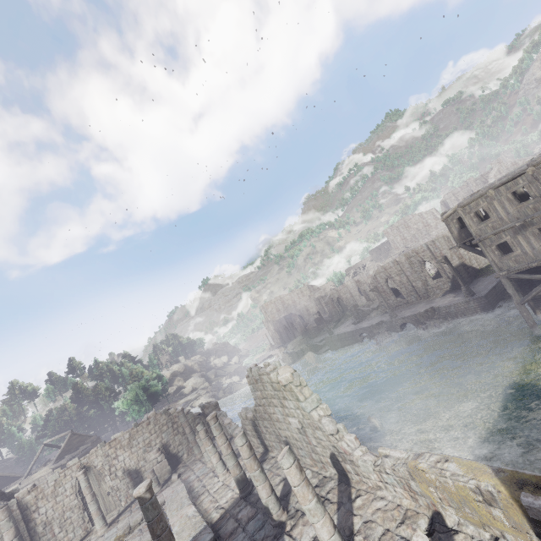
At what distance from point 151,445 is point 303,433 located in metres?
17.0

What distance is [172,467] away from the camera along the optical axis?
2238 centimetres

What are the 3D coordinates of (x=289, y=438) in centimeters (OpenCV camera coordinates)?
(92, 815, 1314)

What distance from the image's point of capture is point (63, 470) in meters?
19.6

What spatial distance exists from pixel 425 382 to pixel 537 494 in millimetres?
17646

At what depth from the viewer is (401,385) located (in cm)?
2252

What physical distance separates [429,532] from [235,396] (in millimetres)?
49984

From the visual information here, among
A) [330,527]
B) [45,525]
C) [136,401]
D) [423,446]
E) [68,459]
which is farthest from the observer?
[136,401]

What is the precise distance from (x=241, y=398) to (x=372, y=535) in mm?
43997

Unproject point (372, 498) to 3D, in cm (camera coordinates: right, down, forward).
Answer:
(336, 751, 892)

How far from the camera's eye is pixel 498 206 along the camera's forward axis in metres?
18.4

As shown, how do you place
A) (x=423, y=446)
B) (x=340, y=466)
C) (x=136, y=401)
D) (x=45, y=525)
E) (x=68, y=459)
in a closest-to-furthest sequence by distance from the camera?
1. (x=340, y=466)
2. (x=423, y=446)
3. (x=45, y=525)
4. (x=68, y=459)
5. (x=136, y=401)

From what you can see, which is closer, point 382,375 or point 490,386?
point 490,386

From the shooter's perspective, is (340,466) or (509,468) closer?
(509,468)

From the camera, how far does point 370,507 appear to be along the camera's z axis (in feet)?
28.3

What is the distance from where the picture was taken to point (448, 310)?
94.4ft

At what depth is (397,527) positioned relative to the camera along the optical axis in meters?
7.58

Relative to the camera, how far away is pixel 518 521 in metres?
5.61

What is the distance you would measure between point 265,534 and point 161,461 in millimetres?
15477

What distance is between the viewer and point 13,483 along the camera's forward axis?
4103cm

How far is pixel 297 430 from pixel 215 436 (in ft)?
13.6

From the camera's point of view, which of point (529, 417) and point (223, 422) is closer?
point (529, 417)

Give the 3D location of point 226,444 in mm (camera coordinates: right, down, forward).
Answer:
(-2173, 8504, 13242)
